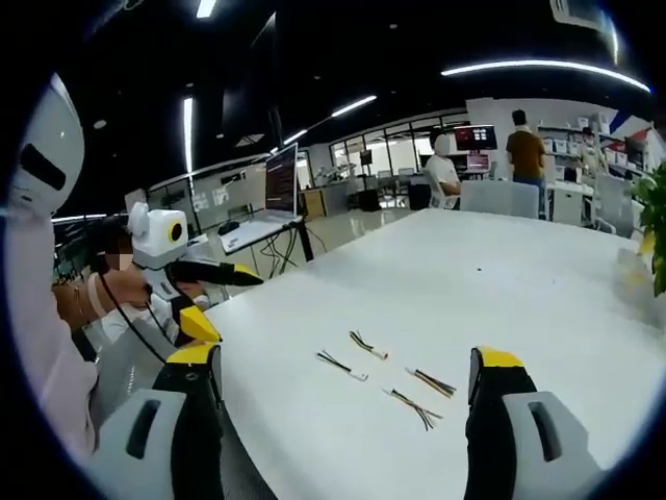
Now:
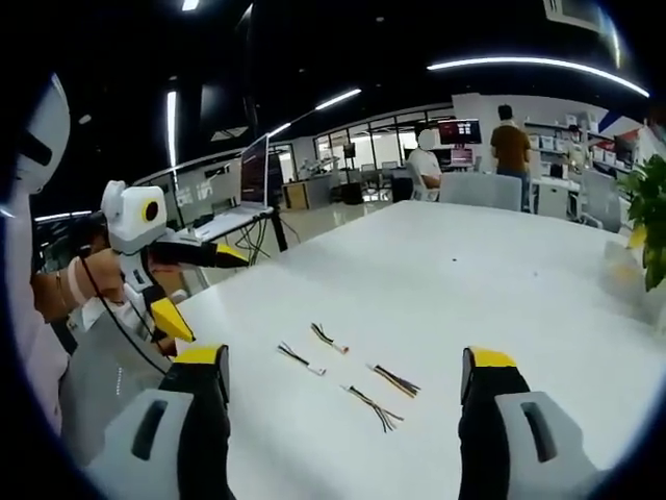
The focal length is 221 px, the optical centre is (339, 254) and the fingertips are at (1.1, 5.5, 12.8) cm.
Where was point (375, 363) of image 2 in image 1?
[415, 368]
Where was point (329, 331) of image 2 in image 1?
[367, 338]
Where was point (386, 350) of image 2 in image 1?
[421, 354]
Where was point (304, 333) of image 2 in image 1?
[343, 341]
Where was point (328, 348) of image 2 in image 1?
[368, 354]
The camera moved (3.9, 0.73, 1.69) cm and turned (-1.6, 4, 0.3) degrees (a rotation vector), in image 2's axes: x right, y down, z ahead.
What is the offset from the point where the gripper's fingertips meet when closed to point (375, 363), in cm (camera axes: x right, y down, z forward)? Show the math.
Same point in image 1: (415, 368)
Lens distortion: too large to triangulate
Depth ≈ 27.0 cm
Right of the camera ≈ 4.9 cm
Down from the camera ≈ 14.8 cm
From the fingertips = (right, down, depth) - fingertips = (4.9, 14.8, 27.0) - (1.1, 5.5, 12.8) = (3.8, 9.3, 14.2) cm
Between the fingers? no
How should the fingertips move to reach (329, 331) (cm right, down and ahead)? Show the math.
Same point in image 1: (367, 338)
Lens distortion: too large to triangulate
Depth ≈ 34.7 cm
Right of the camera ≈ -1.6 cm
Down from the camera ≈ 12.7 cm
From the fingertips = (right, down, depth) - fingertips = (-1.6, 12.7, 34.7) - (1.1, 5.5, 12.8) = (-2.7, 7.2, 21.9) cm
Between the fingers? no
